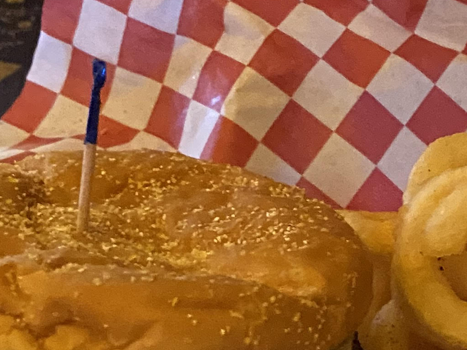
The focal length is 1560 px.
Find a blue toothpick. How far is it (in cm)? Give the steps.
Position in the image: (90, 144)
Edge pixels: (81, 230), (99, 59)
Span in the image = sqrt((99 - 81)^2 + (230 - 59)^2) = 172 px
Real span: about 3.3 cm
Distance from the camera = focal length * real span / span in the image = 1560 * 3.3 / 172 = 29.9 cm
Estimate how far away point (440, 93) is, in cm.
40.4
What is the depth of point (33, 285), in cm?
27.7
